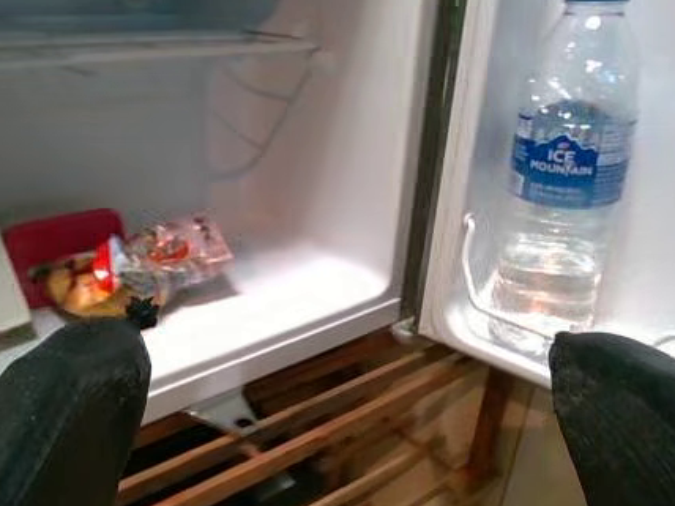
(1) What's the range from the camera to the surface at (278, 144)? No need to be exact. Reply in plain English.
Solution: About 24 inches from the camera.
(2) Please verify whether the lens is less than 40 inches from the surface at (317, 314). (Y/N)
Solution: Y
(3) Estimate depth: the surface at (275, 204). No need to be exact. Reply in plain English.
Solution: 25 inches from the camera.
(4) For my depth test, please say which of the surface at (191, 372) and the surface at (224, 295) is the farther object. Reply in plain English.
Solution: My answer is the surface at (224, 295).
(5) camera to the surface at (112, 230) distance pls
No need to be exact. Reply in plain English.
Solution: Estimated at 20 inches.
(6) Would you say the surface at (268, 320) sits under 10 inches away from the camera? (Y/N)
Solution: N
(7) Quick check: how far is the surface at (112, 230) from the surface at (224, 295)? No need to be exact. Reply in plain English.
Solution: It's about 4 inches.
